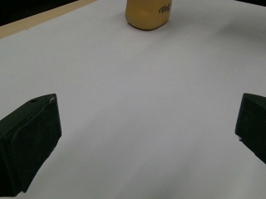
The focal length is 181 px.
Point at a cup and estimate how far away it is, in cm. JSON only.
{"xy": [148, 14], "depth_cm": 29.2}
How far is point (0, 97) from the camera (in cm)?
20.2
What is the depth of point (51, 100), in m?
0.08
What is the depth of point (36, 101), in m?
0.08
